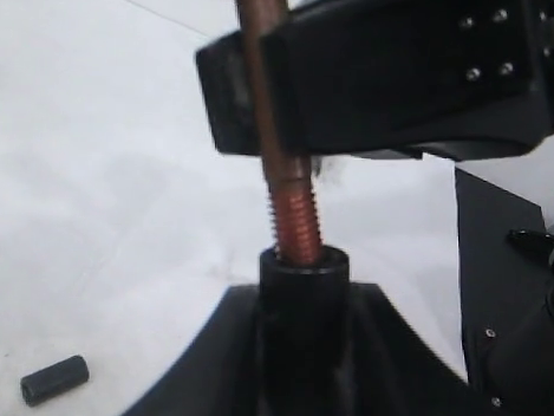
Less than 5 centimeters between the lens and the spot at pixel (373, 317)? no
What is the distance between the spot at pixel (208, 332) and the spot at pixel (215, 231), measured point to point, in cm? 41.1
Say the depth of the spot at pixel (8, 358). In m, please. 0.365
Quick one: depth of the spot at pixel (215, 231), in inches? 19.9
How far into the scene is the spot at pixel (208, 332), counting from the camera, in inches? 3.8
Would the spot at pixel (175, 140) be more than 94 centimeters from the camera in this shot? no
